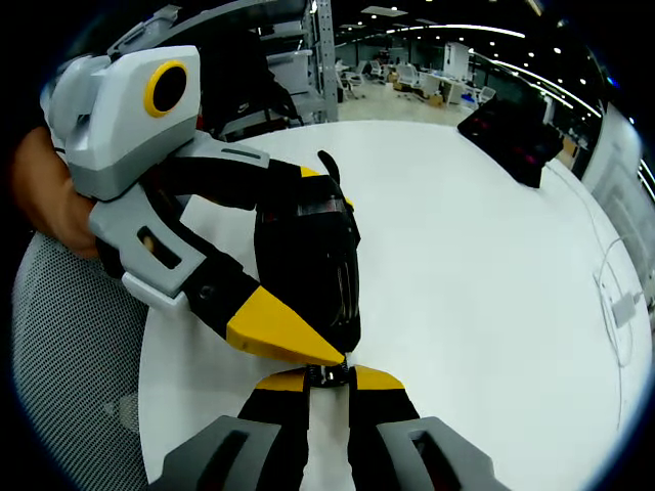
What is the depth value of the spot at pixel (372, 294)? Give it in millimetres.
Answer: Roughly 154 mm.
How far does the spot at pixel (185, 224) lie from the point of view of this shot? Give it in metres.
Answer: Roughly 0.234 m.
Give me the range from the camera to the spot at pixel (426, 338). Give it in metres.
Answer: Roughly 0.131 m.
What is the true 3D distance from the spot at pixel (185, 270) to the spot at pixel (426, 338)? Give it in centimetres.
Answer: Roughly 14.5 cm.
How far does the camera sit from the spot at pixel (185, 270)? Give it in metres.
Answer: Roughly 0.072 m.
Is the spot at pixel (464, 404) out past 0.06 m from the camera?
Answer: Yes.
